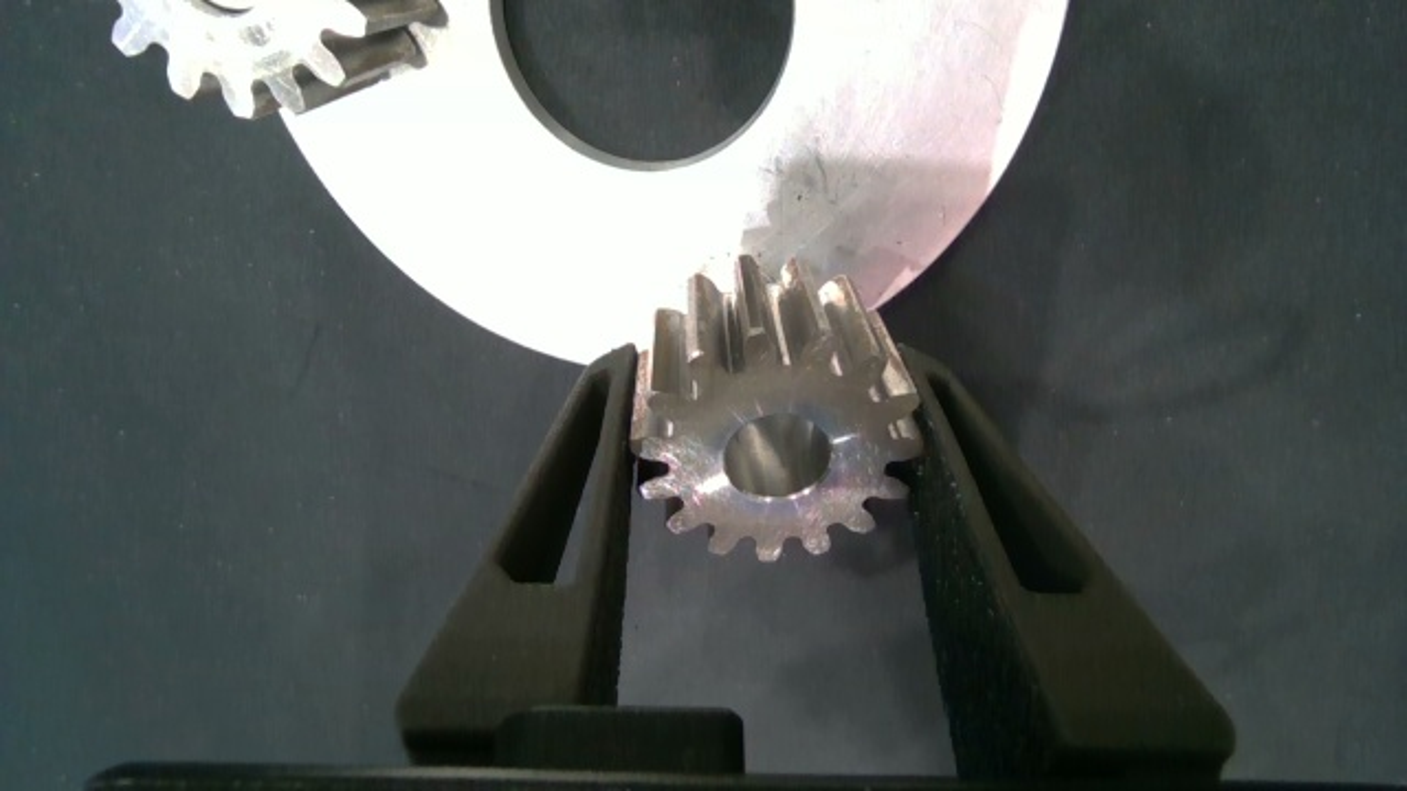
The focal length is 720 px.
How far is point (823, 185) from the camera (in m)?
0.13
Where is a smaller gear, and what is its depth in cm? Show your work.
Position in the image: (774, 440)
Endpoints: (763, 559), (794, 264)
Size in the image = √((794 - 763)² + (559 - 264)²) = 297 px
True size ≈ 4.8 cm
Depth = focal length × true size / size in the image = 720 × 4.8 / 297 = 11.6 cm
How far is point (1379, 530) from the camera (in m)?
0.18
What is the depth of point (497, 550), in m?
0.08
